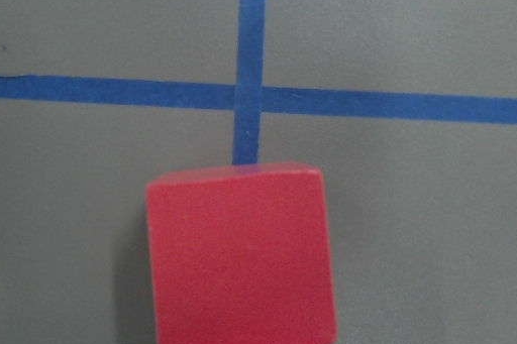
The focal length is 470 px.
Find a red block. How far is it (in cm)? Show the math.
Location: (239, 239)
Endpoints: (152, 268), (328, 253)
Apparent size = sqrt((328 - 152)^2 + (268 - 253)^2) = 177 px
Actual size: about 5.0 cm
Distance = focal length * actual size / apparent size = 470 * 5.0 / 177 = 13.3 cm
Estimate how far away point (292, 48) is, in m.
0.18
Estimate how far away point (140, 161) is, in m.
0.18
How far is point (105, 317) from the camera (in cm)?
18.1
